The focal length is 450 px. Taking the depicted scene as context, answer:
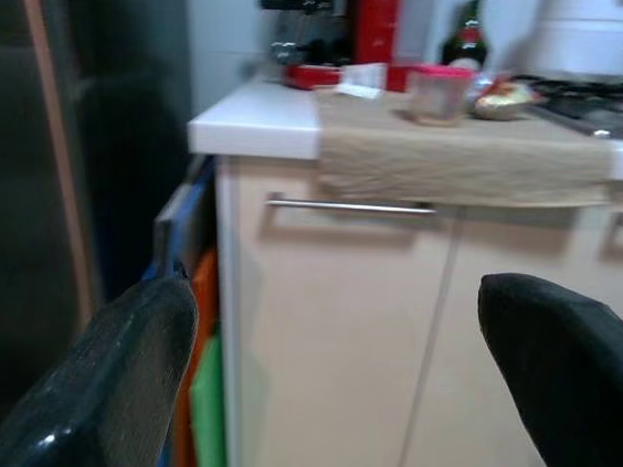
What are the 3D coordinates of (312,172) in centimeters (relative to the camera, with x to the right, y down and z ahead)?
(0.1, -7.2, 53.3)

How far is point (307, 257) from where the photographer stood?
0.586 metres

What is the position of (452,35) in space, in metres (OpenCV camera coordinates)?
(0.279, -0.392, 0.895)

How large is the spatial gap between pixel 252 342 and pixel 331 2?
0.620 metres

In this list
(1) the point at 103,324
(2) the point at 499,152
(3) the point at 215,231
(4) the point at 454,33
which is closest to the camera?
(1) the point at 103,324

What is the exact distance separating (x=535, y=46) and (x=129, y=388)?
3.154ft

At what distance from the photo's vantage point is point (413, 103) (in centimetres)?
56.9

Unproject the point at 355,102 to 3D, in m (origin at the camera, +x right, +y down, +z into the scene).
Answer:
(0.068, -0.206, 0.705)

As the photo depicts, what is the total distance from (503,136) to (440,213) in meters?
0.114

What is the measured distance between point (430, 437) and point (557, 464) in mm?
739

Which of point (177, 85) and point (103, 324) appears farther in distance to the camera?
point (177, 85)

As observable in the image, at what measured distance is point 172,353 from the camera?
0.283 feet

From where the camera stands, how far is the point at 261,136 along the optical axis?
505mm

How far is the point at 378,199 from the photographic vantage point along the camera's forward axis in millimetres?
531

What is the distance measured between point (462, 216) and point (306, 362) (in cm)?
30.6

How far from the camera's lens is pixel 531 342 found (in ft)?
0.270

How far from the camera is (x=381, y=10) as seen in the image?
2.523ft

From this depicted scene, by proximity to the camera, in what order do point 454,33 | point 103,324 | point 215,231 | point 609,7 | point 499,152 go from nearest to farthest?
1. point 103,324
2. point 499,152
3. point 215,231
4. point 609,7
5. point 454,33

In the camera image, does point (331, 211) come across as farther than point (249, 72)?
No

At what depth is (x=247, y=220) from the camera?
1.848 ft

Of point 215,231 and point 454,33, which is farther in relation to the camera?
point 454,33

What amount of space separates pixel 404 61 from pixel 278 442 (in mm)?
697

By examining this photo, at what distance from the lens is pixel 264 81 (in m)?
0.890
